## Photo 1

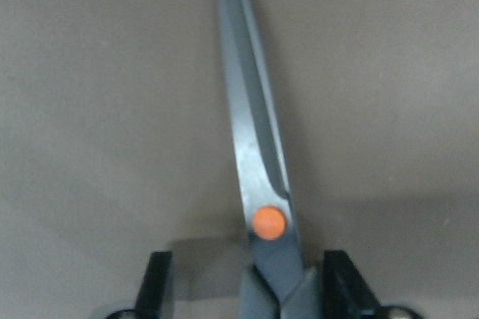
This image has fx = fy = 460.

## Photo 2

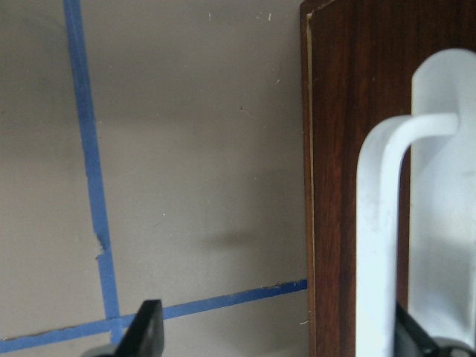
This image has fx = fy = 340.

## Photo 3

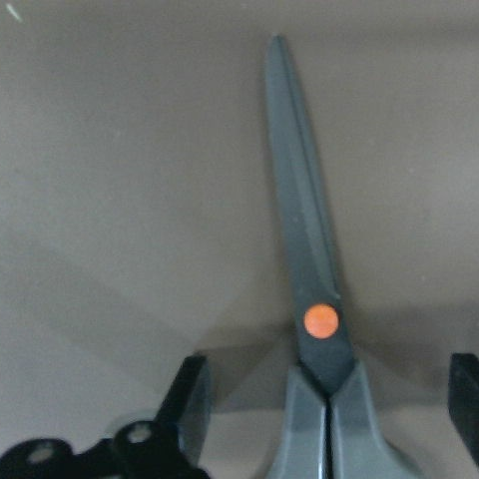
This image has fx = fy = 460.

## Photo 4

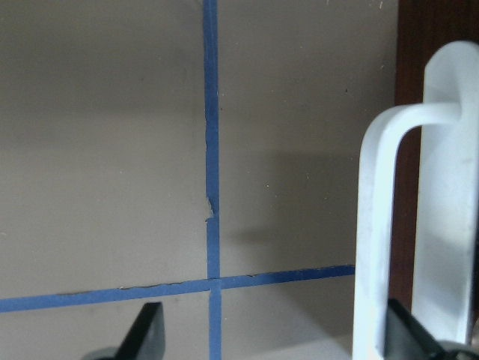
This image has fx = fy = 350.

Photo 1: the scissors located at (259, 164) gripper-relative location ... 0 centimeters right, 5 centimeters up, 2 centimeters back
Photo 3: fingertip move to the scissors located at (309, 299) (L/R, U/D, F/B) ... 1 centimeter left, 4 centimeters up, 2 centimeters back
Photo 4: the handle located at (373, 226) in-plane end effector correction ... 5 centimeters right, 4 centimeters up
